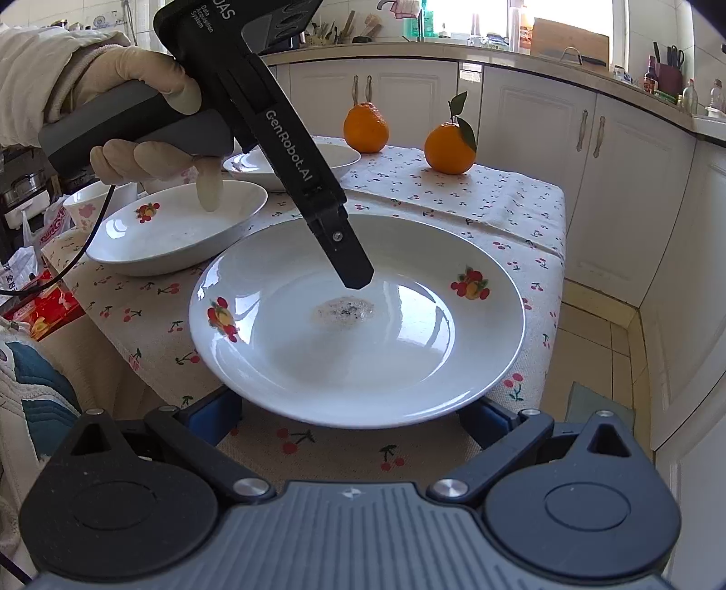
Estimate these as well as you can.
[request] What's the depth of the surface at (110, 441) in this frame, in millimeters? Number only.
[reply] 62
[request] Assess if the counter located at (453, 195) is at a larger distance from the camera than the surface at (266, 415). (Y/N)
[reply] Y
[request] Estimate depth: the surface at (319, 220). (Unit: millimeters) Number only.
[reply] 142
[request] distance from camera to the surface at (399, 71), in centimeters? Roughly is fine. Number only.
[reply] 98
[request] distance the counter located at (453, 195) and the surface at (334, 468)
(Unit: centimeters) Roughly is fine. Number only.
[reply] 36
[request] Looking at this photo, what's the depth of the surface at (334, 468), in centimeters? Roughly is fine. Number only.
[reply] 13
